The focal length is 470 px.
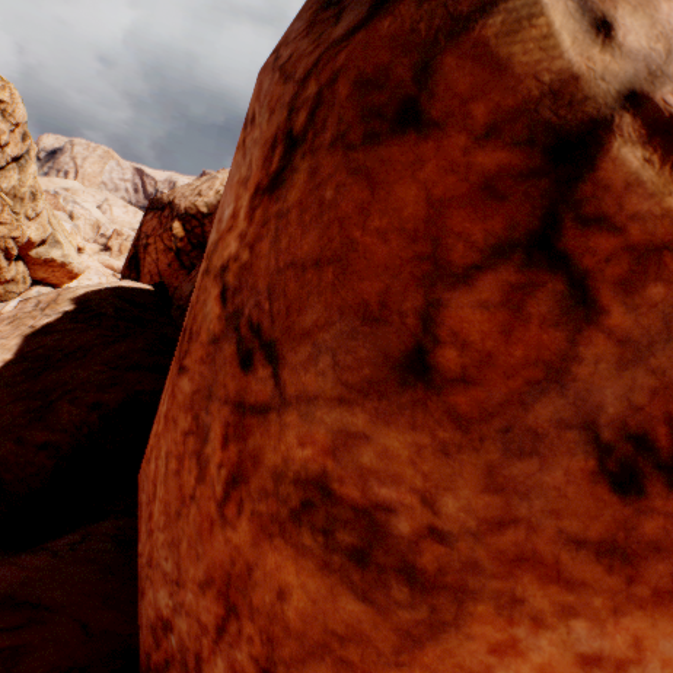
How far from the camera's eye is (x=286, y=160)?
2.97m

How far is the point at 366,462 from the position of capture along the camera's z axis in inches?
108

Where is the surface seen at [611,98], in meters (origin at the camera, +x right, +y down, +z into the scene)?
(1.19, -1.05, 2.05)

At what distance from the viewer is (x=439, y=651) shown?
2818 millimetres

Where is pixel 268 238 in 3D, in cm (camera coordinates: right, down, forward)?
(-47, -68, 313)

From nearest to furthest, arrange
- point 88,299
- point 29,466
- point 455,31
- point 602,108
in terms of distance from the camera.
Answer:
point 602,108, point 455,31, point 29,466, point 88,299

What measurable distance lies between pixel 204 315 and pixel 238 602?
88.0 inches

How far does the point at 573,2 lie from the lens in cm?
213

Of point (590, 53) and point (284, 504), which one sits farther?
point (284, 504)

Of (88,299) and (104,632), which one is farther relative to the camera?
(88,299)

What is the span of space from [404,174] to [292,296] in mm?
1043

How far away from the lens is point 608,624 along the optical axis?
262 centimetres

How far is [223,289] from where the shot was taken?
3.67 meters

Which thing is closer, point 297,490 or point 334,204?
point 334,204

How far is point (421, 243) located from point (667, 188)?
1040 millimetres

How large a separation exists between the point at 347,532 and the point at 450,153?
2.19 m

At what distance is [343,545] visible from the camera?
291cm

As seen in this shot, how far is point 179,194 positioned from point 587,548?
23.5m

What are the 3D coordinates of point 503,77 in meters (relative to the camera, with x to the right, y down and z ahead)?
(0.78, -1.22, 2.15)

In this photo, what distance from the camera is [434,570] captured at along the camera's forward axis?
2.69 metres

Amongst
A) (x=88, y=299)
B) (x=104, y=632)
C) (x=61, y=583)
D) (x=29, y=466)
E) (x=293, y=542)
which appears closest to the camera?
(x=293, y=542)

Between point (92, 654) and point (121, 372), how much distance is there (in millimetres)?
7686

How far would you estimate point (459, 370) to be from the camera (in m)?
2.44
